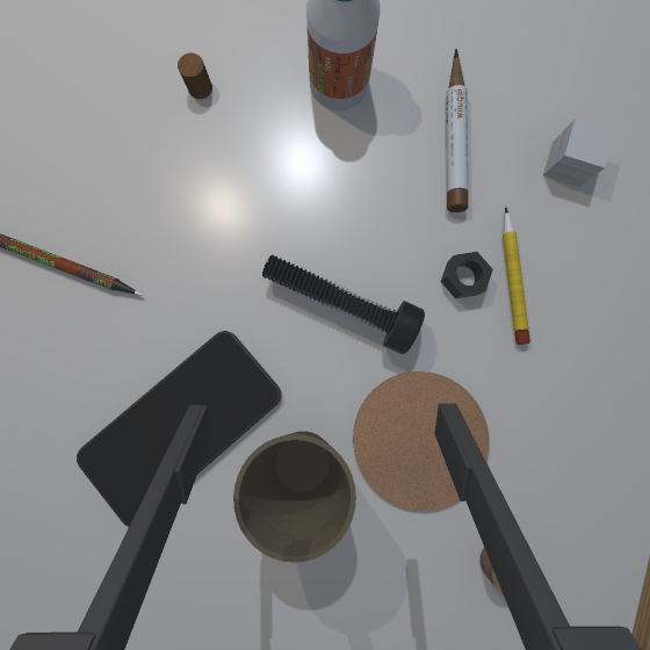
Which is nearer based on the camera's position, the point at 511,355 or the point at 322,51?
the point at 322,51

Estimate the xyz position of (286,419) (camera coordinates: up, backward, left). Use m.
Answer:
(-0.074, -0.323, 0.030)

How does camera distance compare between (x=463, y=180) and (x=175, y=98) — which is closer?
(x=463, y=180)

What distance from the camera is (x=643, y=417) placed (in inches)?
12.79

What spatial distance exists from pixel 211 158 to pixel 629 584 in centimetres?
46.8

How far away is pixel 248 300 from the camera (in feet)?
1.098

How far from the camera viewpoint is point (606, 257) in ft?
1.117

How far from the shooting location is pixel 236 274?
337 millimetres

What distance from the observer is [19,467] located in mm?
318

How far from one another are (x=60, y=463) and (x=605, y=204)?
1.593 feet

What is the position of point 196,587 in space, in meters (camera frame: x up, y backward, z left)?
(-0.196, -0.308, 0.095)

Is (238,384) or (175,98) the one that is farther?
(175,98)

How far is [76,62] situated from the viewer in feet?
1.181

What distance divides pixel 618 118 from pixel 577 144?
3.10 inches

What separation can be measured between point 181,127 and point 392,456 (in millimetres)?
323

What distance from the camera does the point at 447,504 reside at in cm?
31.2

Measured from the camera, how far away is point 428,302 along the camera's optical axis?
0.335m
